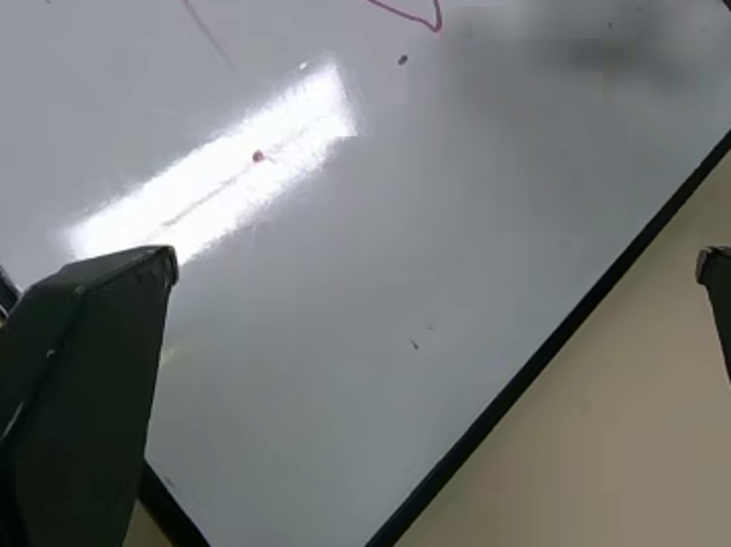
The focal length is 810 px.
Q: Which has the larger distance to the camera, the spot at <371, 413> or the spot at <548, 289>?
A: The spot at <548, 289>.
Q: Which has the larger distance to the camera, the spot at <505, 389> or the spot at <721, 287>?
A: The spot at <505, 389>.
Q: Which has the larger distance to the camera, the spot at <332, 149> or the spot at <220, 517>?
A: The spot at <332, 149>.
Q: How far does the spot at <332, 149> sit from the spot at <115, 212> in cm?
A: Approx. 6.1 cm.
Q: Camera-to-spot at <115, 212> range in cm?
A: Approx. 18.1 cm.
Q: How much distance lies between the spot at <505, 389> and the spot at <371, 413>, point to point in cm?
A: Approx. 4.0 cm.
